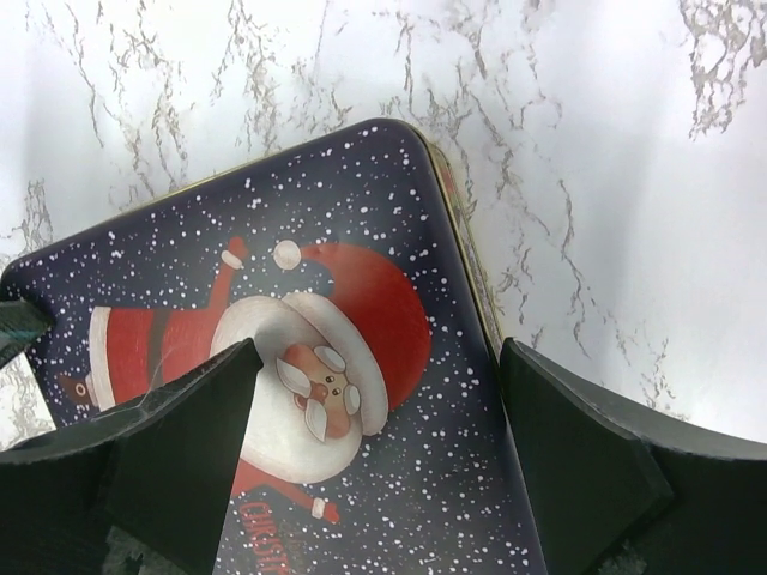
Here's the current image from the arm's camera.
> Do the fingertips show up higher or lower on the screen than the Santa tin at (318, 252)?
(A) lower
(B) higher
A
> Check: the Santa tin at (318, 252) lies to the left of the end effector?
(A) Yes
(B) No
A
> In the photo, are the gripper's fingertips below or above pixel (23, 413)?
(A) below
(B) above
B
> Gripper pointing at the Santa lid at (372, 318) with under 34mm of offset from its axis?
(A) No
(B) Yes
B
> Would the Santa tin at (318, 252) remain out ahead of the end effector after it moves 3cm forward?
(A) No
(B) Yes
A
